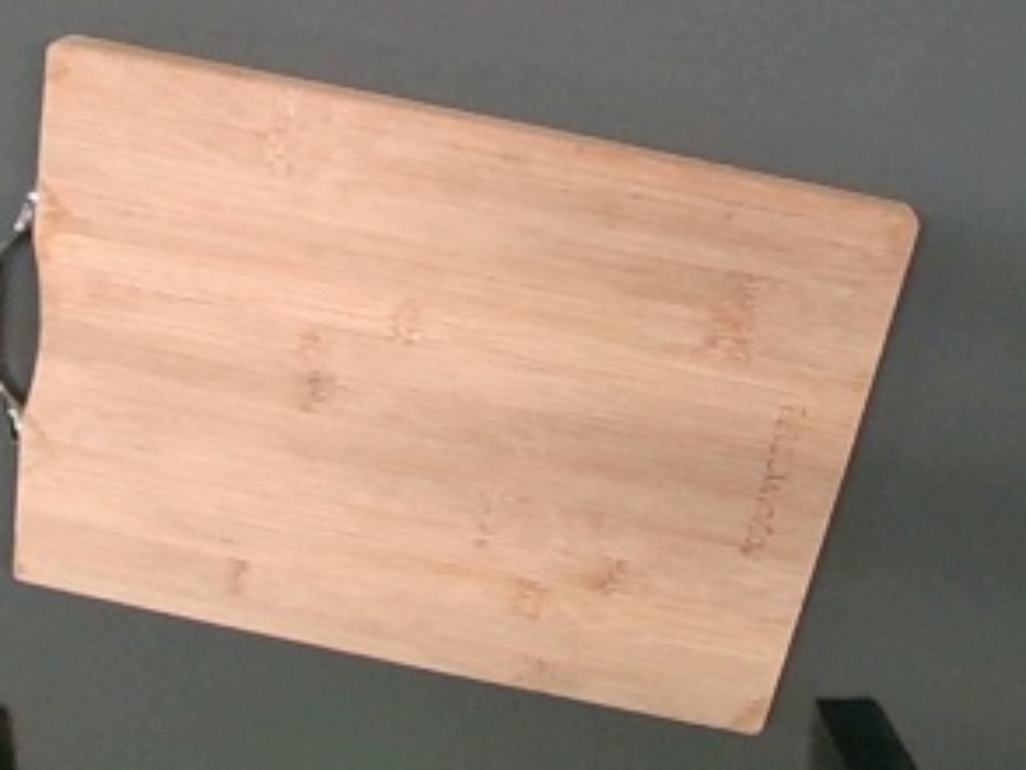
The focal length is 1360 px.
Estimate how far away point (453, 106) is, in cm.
51.0
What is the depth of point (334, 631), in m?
0.581
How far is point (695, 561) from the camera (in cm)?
55.4
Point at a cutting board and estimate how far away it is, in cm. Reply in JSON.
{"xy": [428, 386], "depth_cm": 53.6}
